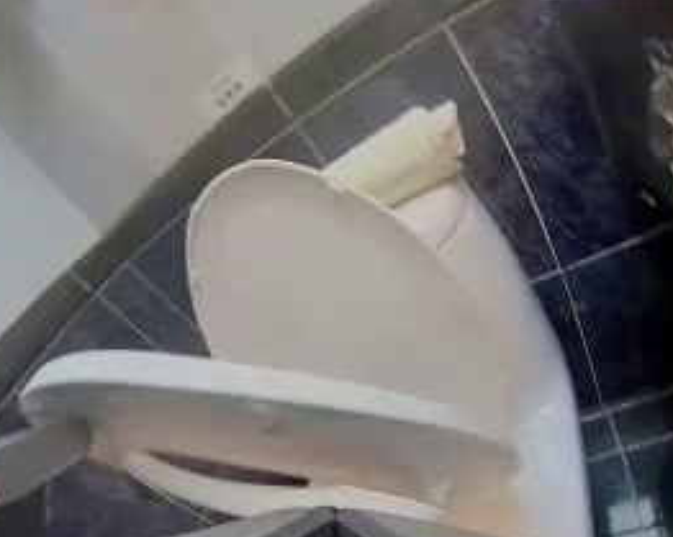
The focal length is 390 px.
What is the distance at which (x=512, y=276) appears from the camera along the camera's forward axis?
1.557ft

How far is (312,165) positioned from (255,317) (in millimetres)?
241

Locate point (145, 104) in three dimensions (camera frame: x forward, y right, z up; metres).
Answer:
(0.542, -0.289, 0.255)

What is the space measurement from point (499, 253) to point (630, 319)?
1.197 ft

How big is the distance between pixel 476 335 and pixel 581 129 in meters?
0.328

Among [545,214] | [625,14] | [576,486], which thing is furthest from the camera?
[545,214]

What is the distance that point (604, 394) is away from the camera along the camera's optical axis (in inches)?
28.10

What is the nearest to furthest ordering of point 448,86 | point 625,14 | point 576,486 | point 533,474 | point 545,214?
point 625,14, point 576,486, point 533,474, point 448,86, point 545,214

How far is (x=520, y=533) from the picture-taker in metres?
0.343

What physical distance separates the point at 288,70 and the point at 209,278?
0.952ft

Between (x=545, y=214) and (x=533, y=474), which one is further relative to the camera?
(x=545, y=214)

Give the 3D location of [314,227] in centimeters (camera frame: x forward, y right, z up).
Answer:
(39.1, -2.2, 4.2)

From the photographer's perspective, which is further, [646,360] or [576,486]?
[646,360]

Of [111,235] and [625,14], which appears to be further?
[111,235]

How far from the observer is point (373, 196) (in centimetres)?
46.1

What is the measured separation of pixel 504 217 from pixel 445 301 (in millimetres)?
257

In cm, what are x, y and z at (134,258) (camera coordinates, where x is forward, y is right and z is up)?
(72.8, -40.3, 2.6)

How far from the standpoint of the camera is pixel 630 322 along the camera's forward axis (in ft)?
1.980

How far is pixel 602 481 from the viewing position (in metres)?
0.622

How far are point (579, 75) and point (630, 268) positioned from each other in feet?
1.063

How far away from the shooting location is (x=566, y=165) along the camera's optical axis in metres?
0.492

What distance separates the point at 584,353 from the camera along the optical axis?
0.662 metres

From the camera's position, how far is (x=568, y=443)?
40.7cm
